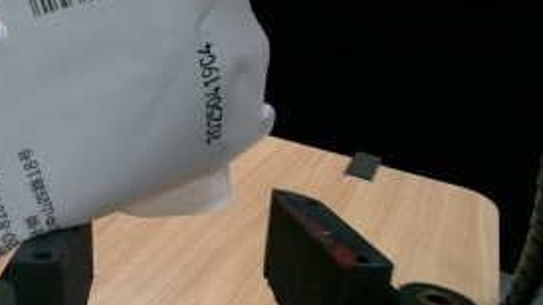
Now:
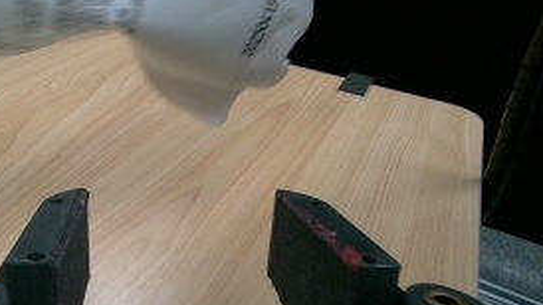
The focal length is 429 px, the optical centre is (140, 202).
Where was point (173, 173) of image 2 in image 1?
[173, 283]
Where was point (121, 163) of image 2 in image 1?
[120, 272]
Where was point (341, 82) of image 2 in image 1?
[348, 163]
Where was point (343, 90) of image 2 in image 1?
[351, 172]
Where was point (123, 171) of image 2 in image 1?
[122, 282]
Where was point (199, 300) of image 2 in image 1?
out of view
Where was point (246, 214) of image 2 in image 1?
out of view
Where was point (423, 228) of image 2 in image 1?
out of view
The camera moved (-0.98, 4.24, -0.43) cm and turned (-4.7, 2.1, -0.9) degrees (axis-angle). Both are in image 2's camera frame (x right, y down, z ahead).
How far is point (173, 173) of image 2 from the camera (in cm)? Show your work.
Same point in image 1: (173, 283)
Lens distortion: small
Without the rotation = (173, 283) rotated by (4.7, -2.1, 0.9) degrees = (156, 247)
Parallax in y = 247 - 173 = 74 px
Pixels from centre = 247 - 202 = 45 px
Depth = (focal length × move down - pixels from centre × move ahead) / parallax = (429 × 4.24 - 45 × (-0.43)) / 74 = (1818.96 - (-19.35)) / 74 = 1838.31 / 74 = 24.8 cm
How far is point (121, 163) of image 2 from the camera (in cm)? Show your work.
Same point in image 1: (120, 272)
Lens distortion: small
Without the rotation = (120, 272) rotated by (4.7, -2.1, 0.9) degrees = (104, 236)
Parallax in y = 236 - 163 = 73 px
Pixels from centre = 236 - 202 = 34 px
Depth = (focal length × move down - pixels from centre × move ahead) / parallax = (429 × 4.24 - 34 × (-0.43)) / 73 = (1818.96 - (-14.62)) / 73 = 1833.58 / 73 = 25.1 cm
